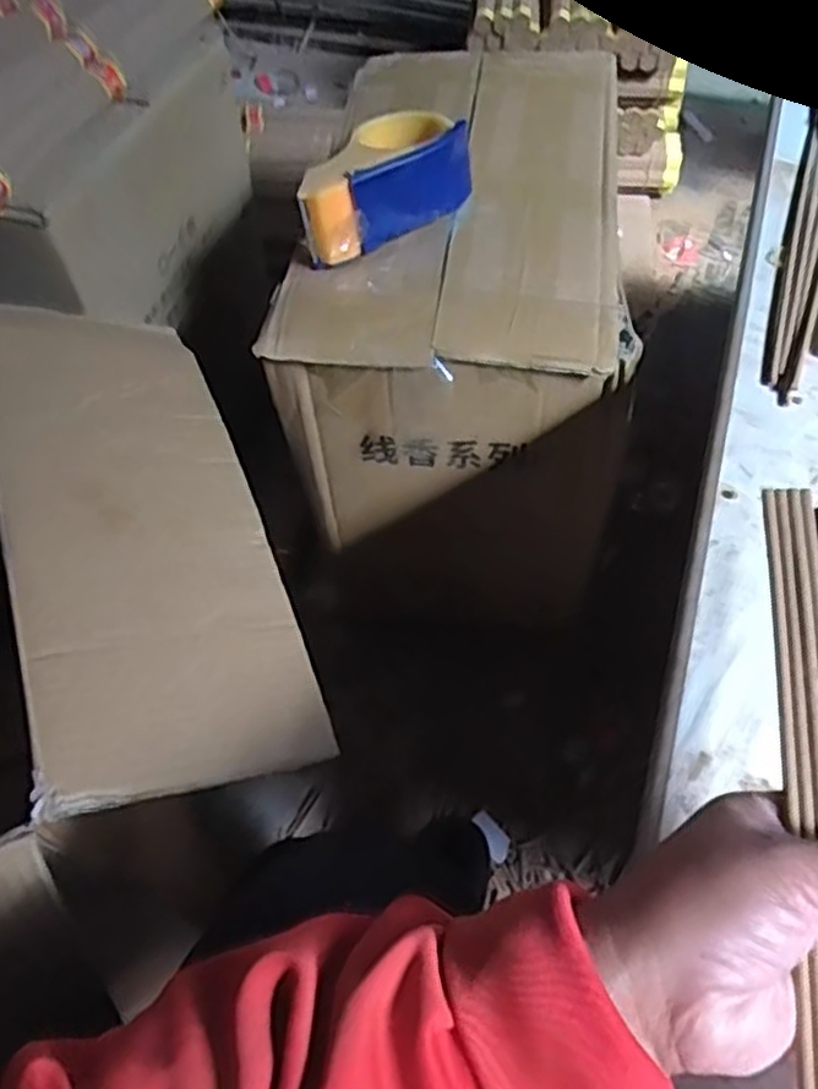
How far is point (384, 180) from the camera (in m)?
0.613
